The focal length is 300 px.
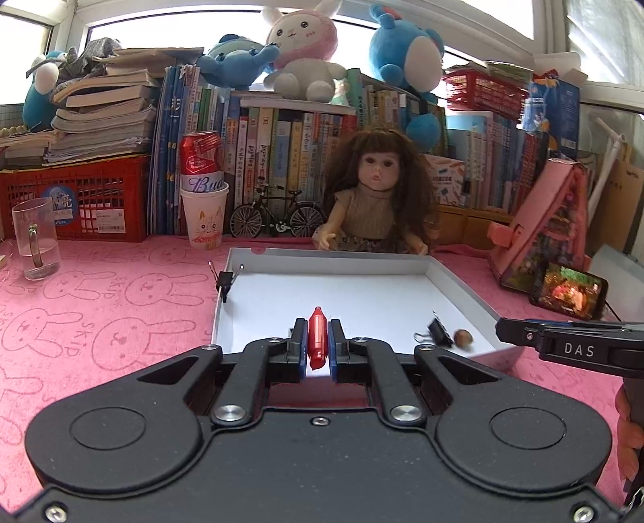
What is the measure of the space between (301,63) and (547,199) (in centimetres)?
52.1

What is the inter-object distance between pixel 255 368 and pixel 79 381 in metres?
0.219

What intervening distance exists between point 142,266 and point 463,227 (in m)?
0.611

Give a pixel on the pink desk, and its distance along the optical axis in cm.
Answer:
(101, 322), 24.9 cm

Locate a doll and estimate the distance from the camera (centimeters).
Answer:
(376, 201), 46.9 centimeters

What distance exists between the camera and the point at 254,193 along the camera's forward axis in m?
0.525

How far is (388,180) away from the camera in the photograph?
0.446 m

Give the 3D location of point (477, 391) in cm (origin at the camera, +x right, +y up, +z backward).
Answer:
(4.0, -3.5, -6.2)

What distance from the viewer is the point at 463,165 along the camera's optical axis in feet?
1.842

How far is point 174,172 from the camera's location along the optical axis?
0.452 meters

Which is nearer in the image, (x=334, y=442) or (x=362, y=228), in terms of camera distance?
(x=334, y=442)

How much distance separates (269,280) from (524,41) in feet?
3.266

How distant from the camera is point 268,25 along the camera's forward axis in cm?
52.8

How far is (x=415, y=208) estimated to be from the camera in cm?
46.5

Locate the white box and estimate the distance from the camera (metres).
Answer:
(459, 282), 0.378 metres

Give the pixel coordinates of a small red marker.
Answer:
(316, 337)

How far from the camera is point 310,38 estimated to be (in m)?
0.489

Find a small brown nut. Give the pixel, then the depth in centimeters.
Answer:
[463, 336], 29.5 centimeters

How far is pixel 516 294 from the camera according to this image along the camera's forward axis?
17.22 inches

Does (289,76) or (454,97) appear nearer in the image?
(289,76)

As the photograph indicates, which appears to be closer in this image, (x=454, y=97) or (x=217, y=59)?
(x=217, y=59)

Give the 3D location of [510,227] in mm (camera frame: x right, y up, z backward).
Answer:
(368, 50, -497)
